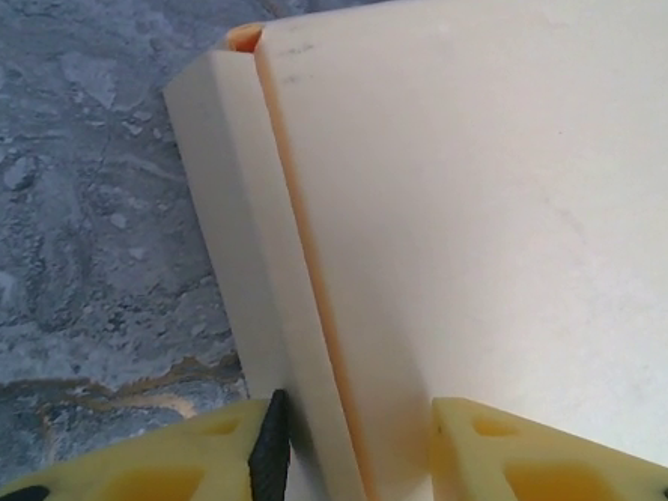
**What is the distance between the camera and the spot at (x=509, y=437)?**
0.076 metres.

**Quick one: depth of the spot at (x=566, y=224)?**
0.107 metres.

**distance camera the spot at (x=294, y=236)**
0.084 metres.

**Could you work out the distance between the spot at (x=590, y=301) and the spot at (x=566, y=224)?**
0.016 metres.

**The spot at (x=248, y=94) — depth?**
0.079 metres.

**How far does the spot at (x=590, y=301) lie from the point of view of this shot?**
0.111 metres.

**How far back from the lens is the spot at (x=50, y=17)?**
0.100 metres.

